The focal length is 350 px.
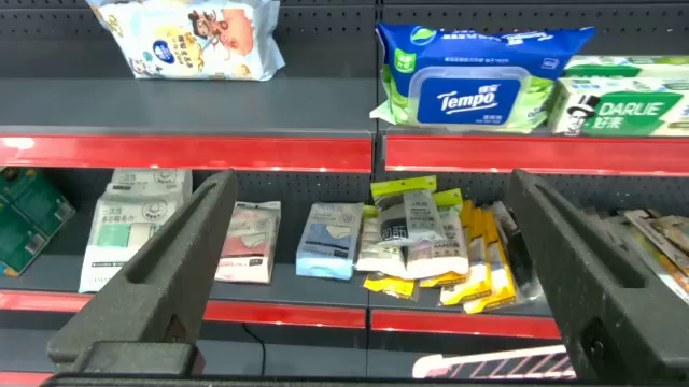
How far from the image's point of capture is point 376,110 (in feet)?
1.420

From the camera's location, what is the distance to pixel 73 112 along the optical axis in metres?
0.475

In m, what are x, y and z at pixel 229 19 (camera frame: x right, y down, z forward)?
(-0.144, -0.223, 0.455)

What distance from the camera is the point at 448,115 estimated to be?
14.76 inches

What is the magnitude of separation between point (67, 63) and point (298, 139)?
484 millimetres

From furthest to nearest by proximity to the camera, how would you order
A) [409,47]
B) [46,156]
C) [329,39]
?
1. [329,39]
2. [46,156]
3. [409,47]

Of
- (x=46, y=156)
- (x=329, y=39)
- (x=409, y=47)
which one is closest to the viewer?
(x=409, y=47)

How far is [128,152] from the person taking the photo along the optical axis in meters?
0.445

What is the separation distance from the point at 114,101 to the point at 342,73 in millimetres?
319

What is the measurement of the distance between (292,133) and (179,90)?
21.0cm

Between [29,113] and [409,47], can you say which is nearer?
[409,47]

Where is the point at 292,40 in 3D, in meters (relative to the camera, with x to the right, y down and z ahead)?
(-0.090, -0.271, 0.629)

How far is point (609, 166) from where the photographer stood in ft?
1.298

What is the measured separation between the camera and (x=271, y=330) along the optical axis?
1045mm

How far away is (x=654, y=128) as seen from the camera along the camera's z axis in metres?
0.381

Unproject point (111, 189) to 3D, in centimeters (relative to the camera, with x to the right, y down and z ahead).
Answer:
(-52.0, -1.1, 80.3)

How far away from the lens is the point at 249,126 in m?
0.425

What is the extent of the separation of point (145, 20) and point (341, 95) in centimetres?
27.3

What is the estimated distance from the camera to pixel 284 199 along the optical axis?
0.903m

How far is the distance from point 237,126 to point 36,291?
0.682 metres

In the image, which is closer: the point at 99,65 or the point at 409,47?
the point at 409,47

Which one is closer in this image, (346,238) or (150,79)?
(150,79)

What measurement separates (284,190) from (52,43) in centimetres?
54.6
